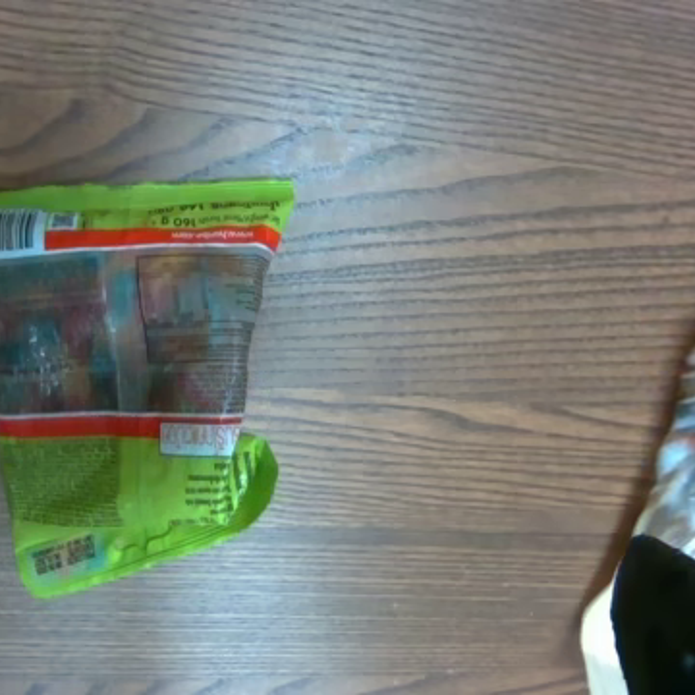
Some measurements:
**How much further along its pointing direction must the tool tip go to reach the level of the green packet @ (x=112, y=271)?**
about 16.2cm

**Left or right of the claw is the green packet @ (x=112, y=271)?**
left

